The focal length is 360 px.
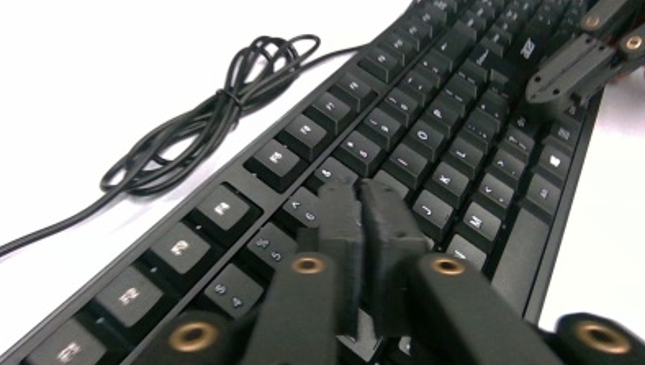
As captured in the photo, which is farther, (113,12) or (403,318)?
(113,12)

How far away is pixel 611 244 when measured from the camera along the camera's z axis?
0.172m

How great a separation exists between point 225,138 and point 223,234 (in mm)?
62

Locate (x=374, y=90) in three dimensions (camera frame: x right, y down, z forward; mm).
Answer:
(25, -44, 173)

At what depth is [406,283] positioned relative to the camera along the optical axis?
0.236 ft

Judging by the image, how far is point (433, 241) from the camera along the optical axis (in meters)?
0.133

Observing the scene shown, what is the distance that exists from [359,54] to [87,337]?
16.6 cm

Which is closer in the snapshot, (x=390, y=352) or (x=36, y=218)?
(x=390, y=352)

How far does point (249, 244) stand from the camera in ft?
0.388

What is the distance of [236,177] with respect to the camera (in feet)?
0.442

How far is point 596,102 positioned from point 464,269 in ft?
0.708

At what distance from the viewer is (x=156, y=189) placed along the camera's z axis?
14.0cm

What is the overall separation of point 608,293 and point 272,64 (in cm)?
19.5

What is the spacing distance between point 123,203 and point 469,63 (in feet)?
0.618

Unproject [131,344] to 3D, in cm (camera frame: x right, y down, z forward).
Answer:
(-5.4, 4.6, 10.0)

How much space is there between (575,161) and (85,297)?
0.218m

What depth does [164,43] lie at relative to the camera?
195mm

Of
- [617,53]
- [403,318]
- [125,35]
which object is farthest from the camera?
[125,35]

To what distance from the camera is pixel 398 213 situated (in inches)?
3.36

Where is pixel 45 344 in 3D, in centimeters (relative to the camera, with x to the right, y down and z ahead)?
(-7.3, 4.3, 9.3)

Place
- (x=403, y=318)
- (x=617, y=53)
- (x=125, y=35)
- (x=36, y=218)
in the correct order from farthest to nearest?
(x=125, y=35) → (x=617, y=53) → (x=36, y=218) → (x=403, y=318)

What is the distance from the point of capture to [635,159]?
209 mm

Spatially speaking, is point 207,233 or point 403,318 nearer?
point 403,318
